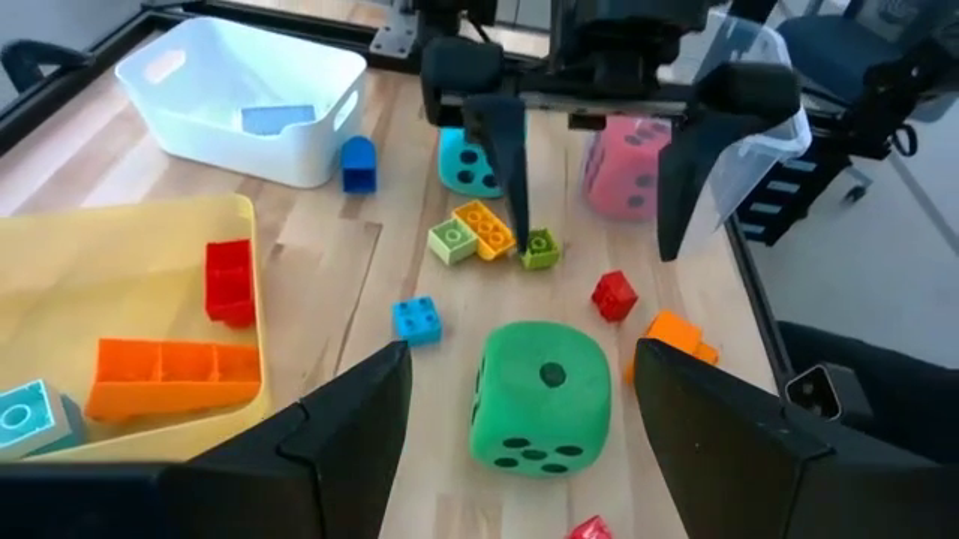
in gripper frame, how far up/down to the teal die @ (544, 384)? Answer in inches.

For the arm to point straight at the teal die @ (544, 384), its up/down shift in gripper coordinates is 4.3 in down.

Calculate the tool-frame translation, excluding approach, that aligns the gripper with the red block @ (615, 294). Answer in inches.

The alignment correction needed for the red block @ (615, 294) in the tool frame is 4.0 in right and 4.0 in down.

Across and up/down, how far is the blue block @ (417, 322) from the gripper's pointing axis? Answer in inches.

The in-plane displacement from the gripper axis to the blue block @ (417, 322) amounts to 2.5 in left and 4.3 in down.

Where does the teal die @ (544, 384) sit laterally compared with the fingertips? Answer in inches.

Roughly 1.0 in right for the teal die @ (544, 384).

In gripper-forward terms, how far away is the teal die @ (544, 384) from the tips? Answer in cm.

Around 15.9 cm forward.

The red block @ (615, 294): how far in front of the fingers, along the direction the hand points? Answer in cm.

About 28.6 cm, forward only.

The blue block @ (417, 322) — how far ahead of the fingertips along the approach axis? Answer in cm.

Approximately 24.8 cm.

